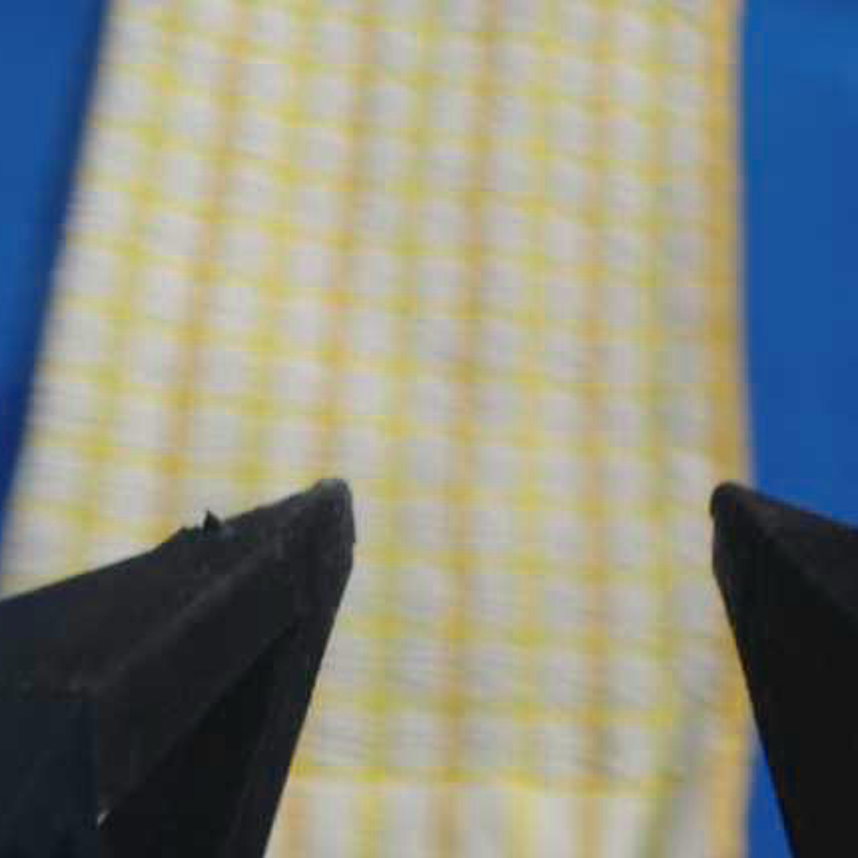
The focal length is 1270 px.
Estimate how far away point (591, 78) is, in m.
0.285
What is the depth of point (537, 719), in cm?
23.3
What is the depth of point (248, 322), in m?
0.246
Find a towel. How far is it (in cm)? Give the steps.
Location: (404, 398)
Opposite edges: (22, 448), (741, 448)
Size in pixels = 741 - 22 = 719 px
Physical size ≈ 13.9 cm
Distance from the camera = focal length × physical size / size in pixels = 1270 × 13.9 / 719 = 24.6 cm
